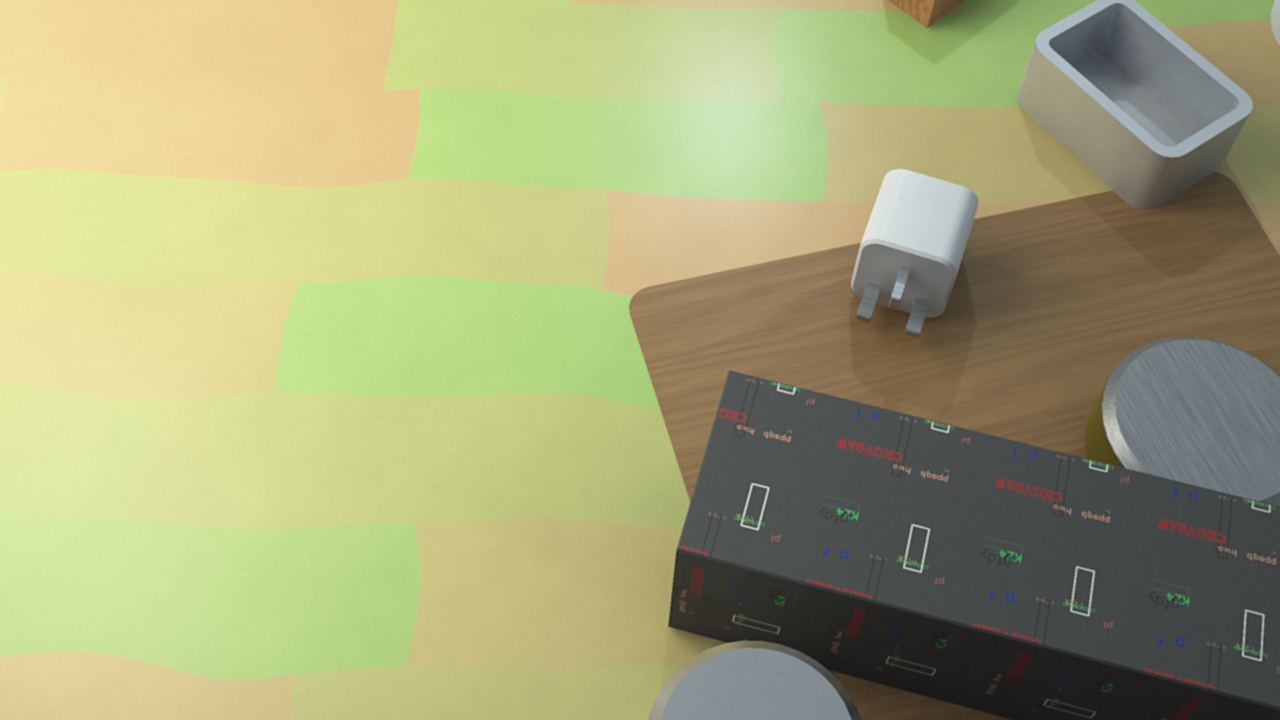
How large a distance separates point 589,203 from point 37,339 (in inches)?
9.91

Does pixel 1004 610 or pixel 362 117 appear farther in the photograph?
pixel 362 117

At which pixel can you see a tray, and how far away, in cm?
(1143, 90), 74.7 cm

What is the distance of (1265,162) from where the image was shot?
2.390ft

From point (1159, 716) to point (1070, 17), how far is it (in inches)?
13.65

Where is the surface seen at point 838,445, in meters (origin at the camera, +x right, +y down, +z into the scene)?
(0.073, 0.032, 0.556)

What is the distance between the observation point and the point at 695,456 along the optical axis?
0.632 meters

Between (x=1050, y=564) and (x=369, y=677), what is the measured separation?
257 mm

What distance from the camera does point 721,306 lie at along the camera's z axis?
2.211 feet

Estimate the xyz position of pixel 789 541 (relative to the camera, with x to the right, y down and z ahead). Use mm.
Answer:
(53, 64, 534)

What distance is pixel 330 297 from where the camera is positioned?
672mm

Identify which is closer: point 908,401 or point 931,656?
point 931,656

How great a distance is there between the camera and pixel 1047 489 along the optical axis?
1.799 ft

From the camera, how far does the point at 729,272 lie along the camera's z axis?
68.4 cm

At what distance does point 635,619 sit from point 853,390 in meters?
0.142

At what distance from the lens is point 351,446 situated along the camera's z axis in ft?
2.072

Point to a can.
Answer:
(1192, 417)

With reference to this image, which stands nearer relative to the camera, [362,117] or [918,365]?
[918,365]

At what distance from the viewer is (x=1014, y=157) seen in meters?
0.726
